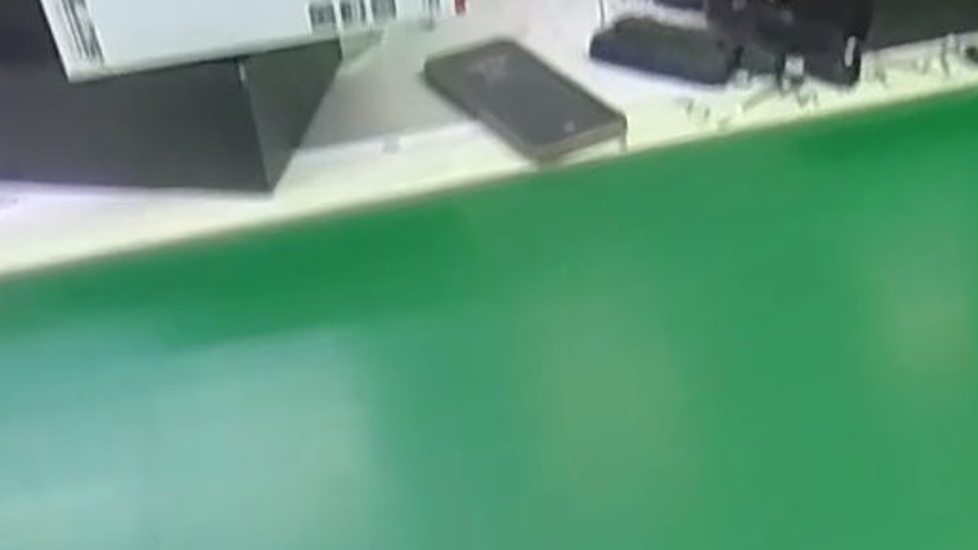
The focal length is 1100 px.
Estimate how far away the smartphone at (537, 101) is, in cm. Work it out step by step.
Opposite edges: (424, 64), (625, 145)
True size across the line of sight ≈ 15.0 cm
Size in the image = √((625 − 424)² + (145 − 64)²) = 217 px
Depth = focal length × true size ÷ size in the image = 1100 × 15.0 ÷ 217 = 76.0 cm
